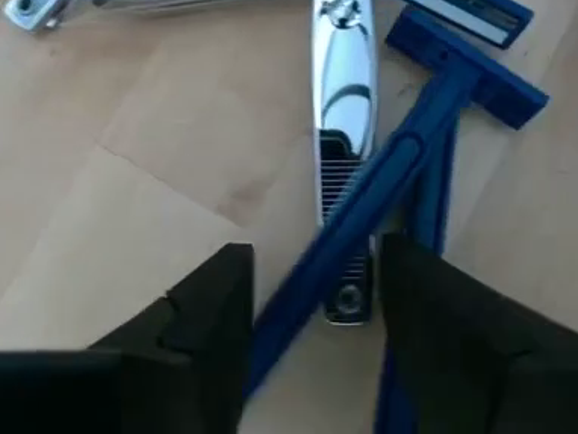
how far is the silver clipper @ (345, 86) away from the gripper tips roughly 3.7 centimetres
